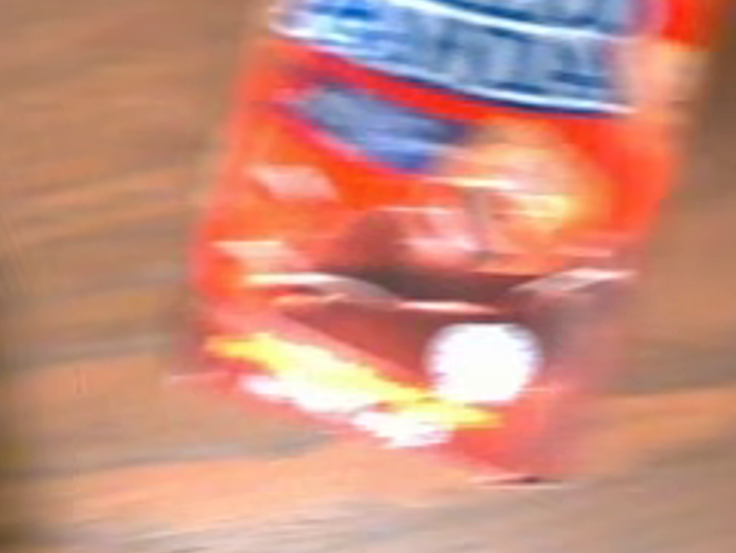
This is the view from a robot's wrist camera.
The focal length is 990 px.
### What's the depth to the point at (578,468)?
About 200 millimeters

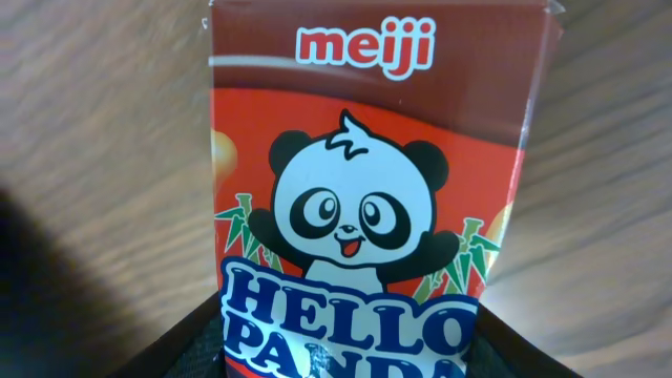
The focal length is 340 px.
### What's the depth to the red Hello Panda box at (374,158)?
About 59 millimeters

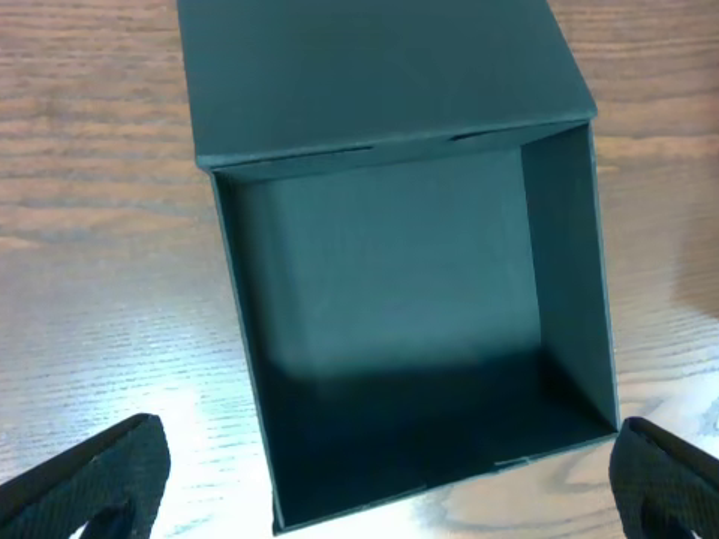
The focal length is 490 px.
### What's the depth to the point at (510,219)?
About 327 millimeters

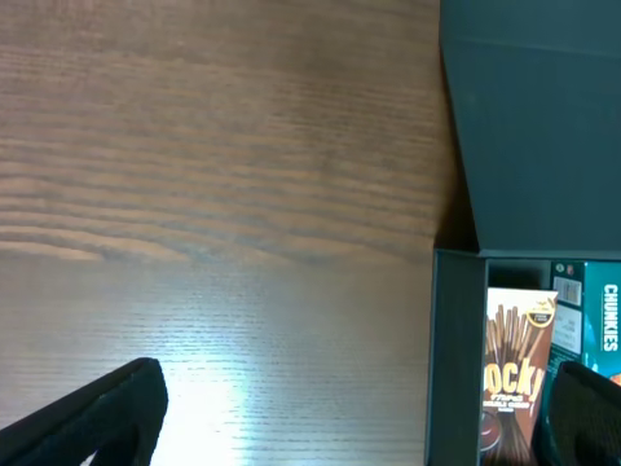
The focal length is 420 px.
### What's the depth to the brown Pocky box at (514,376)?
About 292 millimeters

